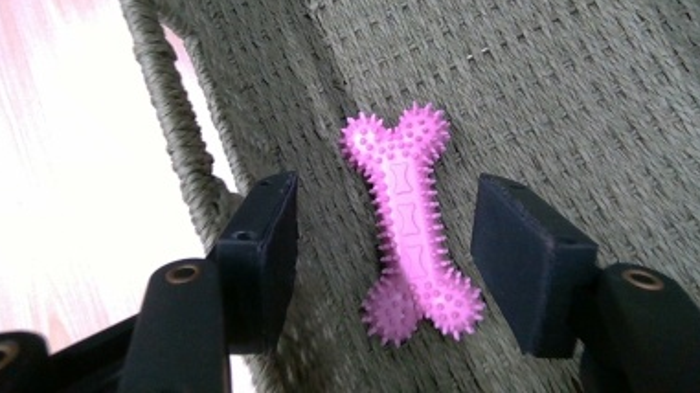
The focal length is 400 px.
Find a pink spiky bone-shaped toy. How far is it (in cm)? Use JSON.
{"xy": [421, 289], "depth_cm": 18.8}
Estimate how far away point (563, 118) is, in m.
0.22
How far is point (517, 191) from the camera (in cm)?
9.2
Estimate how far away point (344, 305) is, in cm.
21.9
